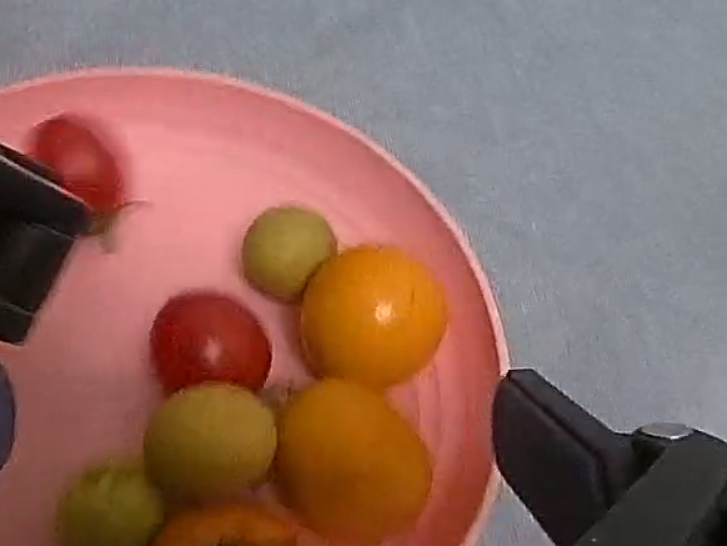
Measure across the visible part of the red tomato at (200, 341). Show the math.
Physical size: about 3.1 cm
Opposite edges: (149, 346), (269, 336)
Size in pixels = sqrt((269 - 149)^2 + (346 - 336)^2) = 120 px
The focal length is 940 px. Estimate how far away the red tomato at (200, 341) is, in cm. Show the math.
Distance = focal length * physical size / size in pixels = 940 * 3.1 / 120 = 24.3 cm
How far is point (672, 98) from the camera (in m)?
0.33
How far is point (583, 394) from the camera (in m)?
0.25
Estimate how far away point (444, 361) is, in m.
0.24
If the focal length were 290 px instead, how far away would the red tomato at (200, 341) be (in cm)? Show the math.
Distance = focal length * physical size / size in pixels = 290 * 3.1 / 120 = 7.5 cm
